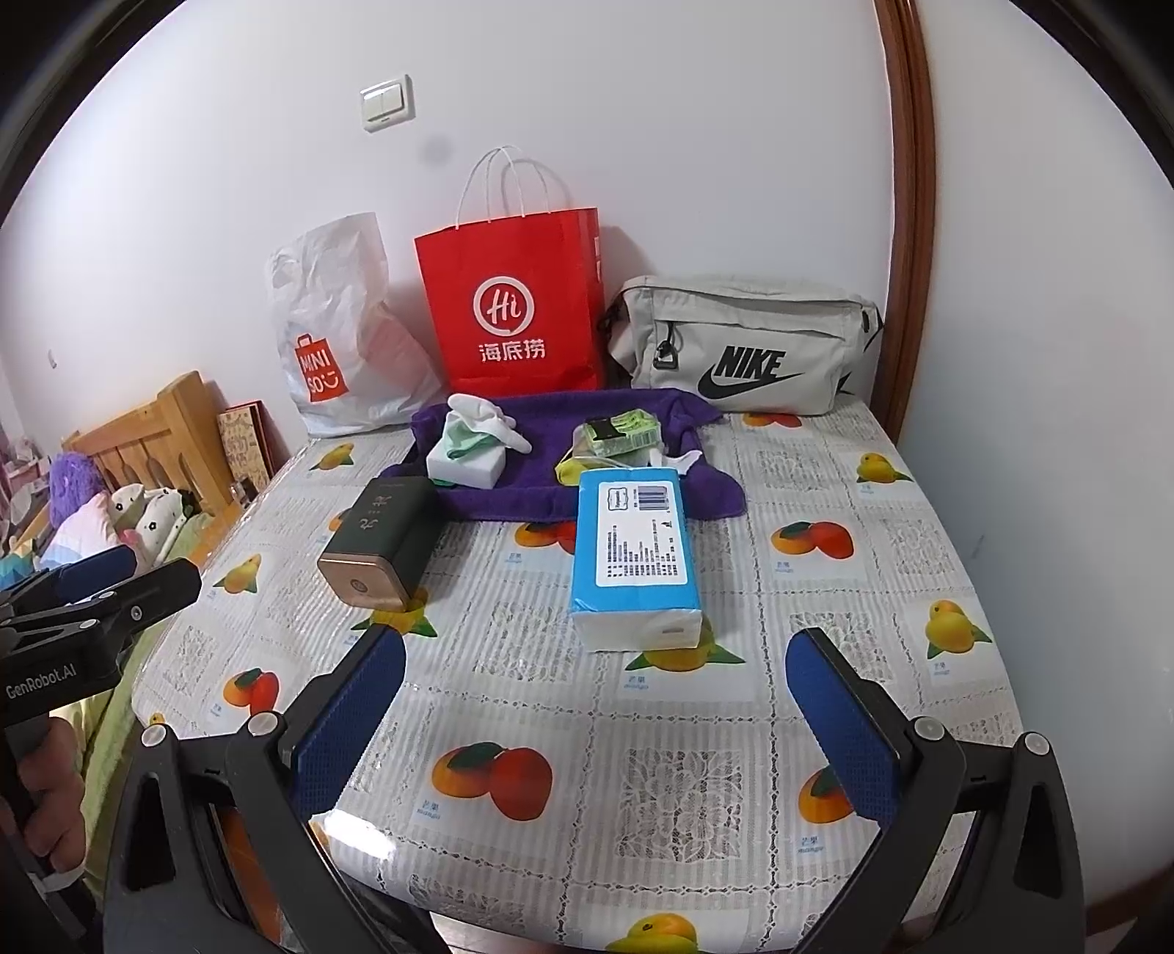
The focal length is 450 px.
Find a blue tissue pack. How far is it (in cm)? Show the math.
Position in the image: (635, 547)
Edges: (573, 562), (692, 558)
Apparent size = √((692 - 573)² + (562 - 558)²) = 119 px
Physical size ≈ 8.7 cm
Distance = focal length × physical size / apparent size = 450 × 8.7 / 119 = 32.9 cm
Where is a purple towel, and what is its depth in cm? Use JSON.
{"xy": [558, 489], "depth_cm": 42.9}
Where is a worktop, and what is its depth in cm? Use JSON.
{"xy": [661, 793], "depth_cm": 24.2}
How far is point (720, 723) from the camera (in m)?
0.27
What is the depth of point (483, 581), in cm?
39.8
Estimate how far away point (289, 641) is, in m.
0.34
